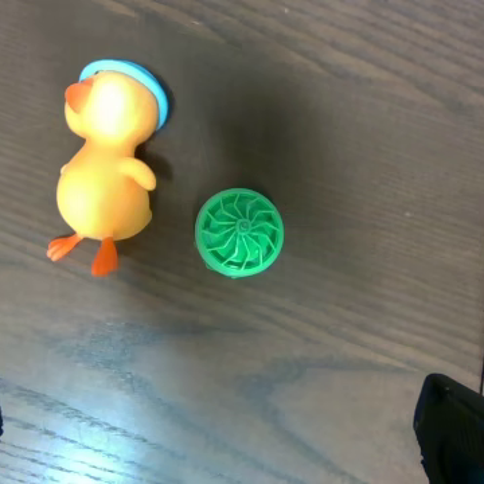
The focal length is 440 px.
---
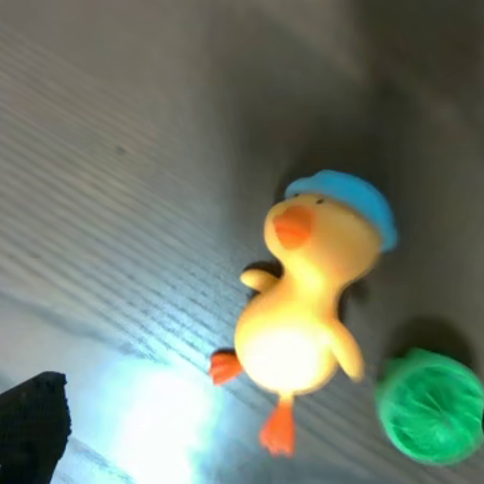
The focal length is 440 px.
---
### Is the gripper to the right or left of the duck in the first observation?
Right.

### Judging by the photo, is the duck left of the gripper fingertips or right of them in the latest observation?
Right.

